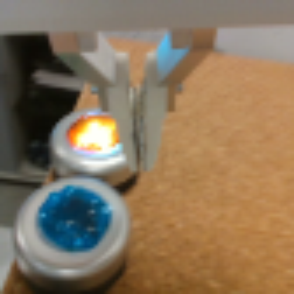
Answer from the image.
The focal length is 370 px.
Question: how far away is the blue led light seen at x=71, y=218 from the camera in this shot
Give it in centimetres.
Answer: 22.9 centimetres.

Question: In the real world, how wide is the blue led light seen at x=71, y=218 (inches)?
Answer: 1.7 inches.

